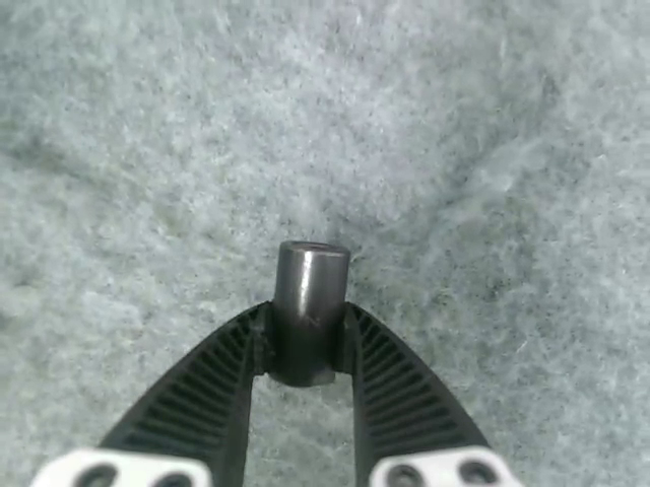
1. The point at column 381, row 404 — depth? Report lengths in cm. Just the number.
9.2
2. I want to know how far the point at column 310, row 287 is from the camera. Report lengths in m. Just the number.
0.120
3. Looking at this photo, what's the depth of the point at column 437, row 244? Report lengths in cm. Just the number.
14.7
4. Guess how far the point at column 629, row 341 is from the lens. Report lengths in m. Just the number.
0.155
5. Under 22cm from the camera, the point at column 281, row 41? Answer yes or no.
yes
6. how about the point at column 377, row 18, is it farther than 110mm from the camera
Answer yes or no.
yes
